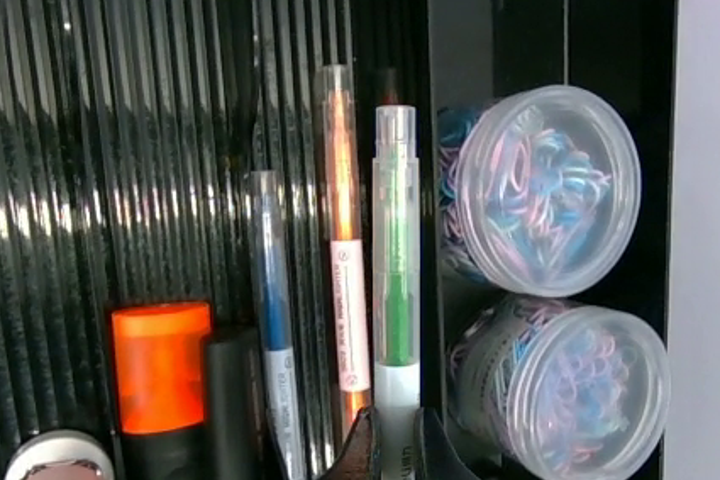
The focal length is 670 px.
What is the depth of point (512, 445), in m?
0.212
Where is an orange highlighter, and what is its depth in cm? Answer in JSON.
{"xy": [158, 338], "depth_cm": 17.8}
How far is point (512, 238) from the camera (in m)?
0.192
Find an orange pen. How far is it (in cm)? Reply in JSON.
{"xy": [334, 83], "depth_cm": 20.0}
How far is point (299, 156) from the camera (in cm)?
20.1
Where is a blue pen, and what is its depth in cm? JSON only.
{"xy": [266, 187], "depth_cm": 19.5}
